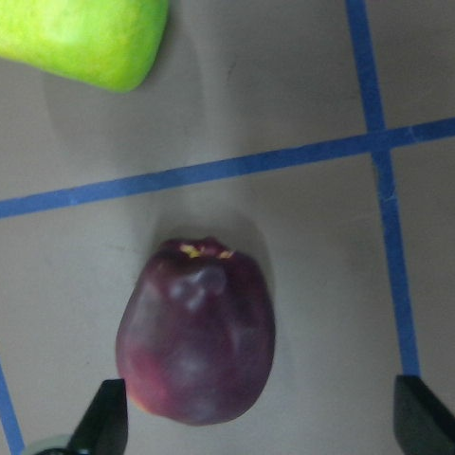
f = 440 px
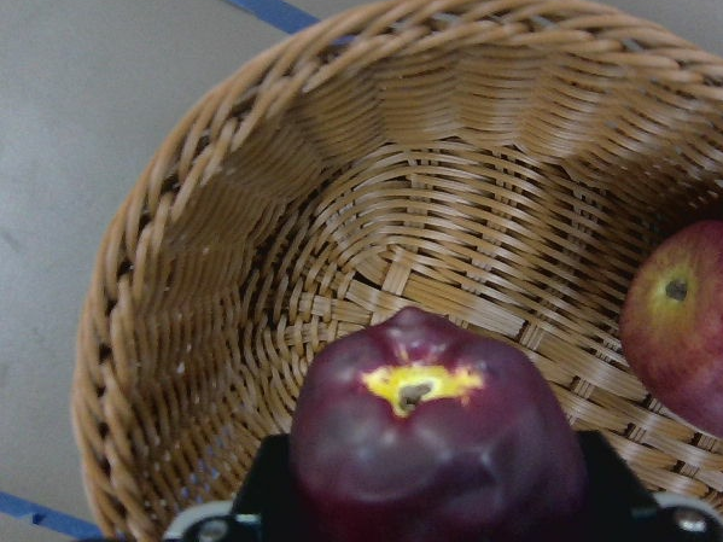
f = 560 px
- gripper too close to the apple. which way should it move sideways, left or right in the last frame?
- left
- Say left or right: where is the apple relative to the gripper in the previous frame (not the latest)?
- left
